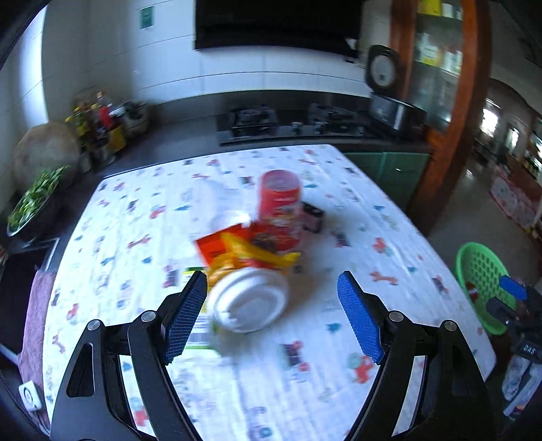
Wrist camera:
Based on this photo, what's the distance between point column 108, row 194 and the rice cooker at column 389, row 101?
1208 mm
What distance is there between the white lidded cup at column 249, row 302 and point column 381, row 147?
879 mm
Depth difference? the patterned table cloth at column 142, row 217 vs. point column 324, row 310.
126 mm
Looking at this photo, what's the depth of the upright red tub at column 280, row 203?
267 mm
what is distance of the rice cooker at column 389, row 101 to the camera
794 mm
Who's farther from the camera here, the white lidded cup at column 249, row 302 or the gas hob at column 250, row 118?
The gas hob
